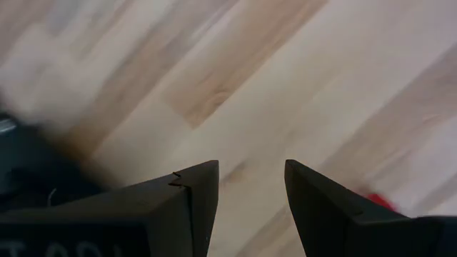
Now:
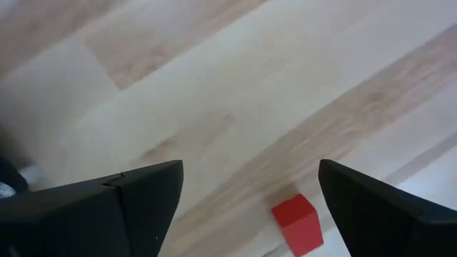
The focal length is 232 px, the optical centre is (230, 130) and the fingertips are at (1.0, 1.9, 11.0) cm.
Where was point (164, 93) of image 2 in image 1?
[231, 123]
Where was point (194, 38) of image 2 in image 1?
[250, 69]
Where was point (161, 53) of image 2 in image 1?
[222, 89]
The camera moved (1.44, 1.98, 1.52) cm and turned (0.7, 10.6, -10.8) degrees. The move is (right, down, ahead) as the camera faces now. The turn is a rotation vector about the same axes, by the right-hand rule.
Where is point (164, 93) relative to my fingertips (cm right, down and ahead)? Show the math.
Match in image 1: (231, 123)
Lens distortion: small
Without the rotation = (231, 123) rotated by (-0.7, -10.6, 10.8) degrees = (189, 122)
Shift in y = 122 - 93 = 29 px
Pixels from centre = 122 - 130 = -8 px
Depth = (focal length * move down - pixels from centre * move ahead) / shift = (232 * 1.98 - (-8) * 1.52) / 29 = (459.36 - (-12.16)) / 29 = 471.52 / 29 = 16.3 cm
Right of the camera = (x - centre x) * depth / focal length = (164 - 230) * 16.3 / 232 = -4.6 cm
Down from the camera = (y - centre y) * depth / focal length = (93 - 130) * 16.3 / 232 = -2.6 cm
Offset = (right, down, depth) - fingertips = (-4.6, -2.6, 16.3) - (1.0, 1.9, 11.0) = (-5.6, -4.5, 5.3) cm
Between the fingers? no
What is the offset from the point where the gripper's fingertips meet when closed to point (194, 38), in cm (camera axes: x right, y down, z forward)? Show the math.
Match in image 1: (250, 69)
Lens distortion: small
Without the rotation = (250, 69) rotated by (-0.7, -10.6, 10.8) degrees = (218, 73)
Shift in y = 73 - 38 = 35 px
Pixels from centre = 73 - 130 = -57 px
Depth = (focal length * move down - pixels from centre * move ahead) / shift = (232 * 1.98 - (-57) * 1.52) / 35 = (459.36 - (-86.64)) / 35 = 546 / 35 = 15.6 cm
Right of the camera = (x - centre x) * depth / focal length = (194 - 230) * 15.6 / 232 = -2.4 cm
Down from the camera = (y - centre y) * depth / focal length = (38 - 130) * 15.6 / 232 = -6.2 cm
Offset = (right, down, depth) - fingertips = (-2.4, -6.2, 15.6) - (1.0, 1.9, 11.0) = (-3.4, -8.1, 4.6) cm
Between the fingers? no
